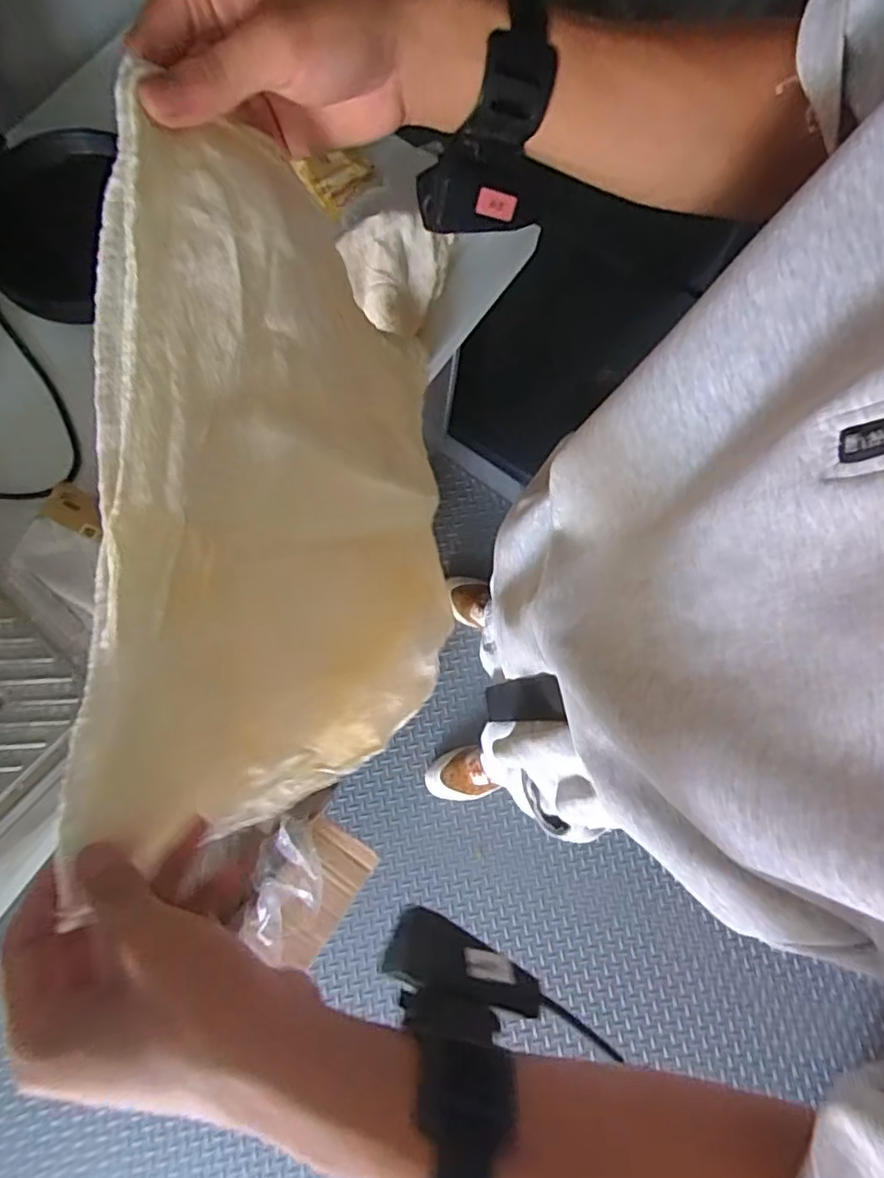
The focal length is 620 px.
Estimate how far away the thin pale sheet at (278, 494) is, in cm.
39.0
